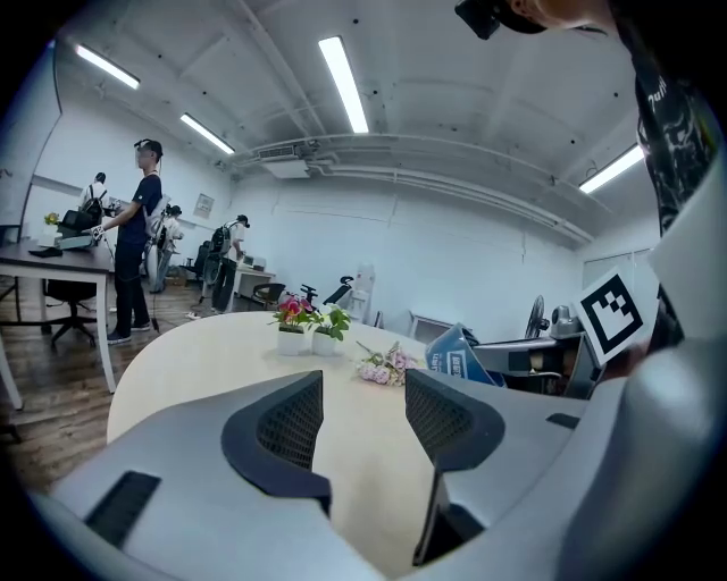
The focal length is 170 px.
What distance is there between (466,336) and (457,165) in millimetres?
3669

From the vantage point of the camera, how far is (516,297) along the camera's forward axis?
250.1 cm

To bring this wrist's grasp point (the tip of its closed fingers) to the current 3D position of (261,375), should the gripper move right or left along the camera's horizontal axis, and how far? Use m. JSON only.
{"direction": "left", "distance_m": 0.218}

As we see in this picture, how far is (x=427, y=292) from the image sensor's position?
111.02 inches

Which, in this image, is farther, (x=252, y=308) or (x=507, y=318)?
(x=252, y=308)

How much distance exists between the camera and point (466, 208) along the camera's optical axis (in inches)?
107.64

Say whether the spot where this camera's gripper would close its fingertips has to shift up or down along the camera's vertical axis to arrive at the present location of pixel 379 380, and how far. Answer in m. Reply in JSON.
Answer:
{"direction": "down", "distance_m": 0.162}

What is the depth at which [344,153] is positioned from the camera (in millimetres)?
2885

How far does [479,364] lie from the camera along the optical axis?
0.125 meters

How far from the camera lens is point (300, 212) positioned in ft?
11.171

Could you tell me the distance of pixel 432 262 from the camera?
2822 mm

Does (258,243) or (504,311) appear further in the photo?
(258,243)

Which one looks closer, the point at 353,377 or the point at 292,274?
the point at 353,377

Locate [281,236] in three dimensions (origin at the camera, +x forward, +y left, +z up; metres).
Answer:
(3.466, 1.807, 1.196)

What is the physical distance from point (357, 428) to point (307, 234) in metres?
3.590

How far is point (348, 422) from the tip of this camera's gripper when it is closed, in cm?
21.8

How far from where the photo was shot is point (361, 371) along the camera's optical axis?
39.6 centimetres

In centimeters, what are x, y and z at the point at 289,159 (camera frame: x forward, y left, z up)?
(271.2, 145.1, 257.0)

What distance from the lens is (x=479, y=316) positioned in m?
2.626

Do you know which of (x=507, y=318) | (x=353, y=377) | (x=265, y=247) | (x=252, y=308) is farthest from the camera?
(x=265, y=247)

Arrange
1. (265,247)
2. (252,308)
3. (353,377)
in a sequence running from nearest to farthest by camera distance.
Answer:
(353,377) → (252,308) → (265,247)

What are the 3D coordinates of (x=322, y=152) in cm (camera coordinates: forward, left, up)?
(267.3, 78.2, 261.0)

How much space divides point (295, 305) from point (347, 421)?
11.14 inches

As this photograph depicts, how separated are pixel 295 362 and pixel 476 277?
3.132 metres

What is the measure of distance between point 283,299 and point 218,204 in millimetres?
3556

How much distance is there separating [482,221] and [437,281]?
1448 millimetres

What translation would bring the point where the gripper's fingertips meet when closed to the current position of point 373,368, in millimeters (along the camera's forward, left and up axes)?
(281, -15, -132)
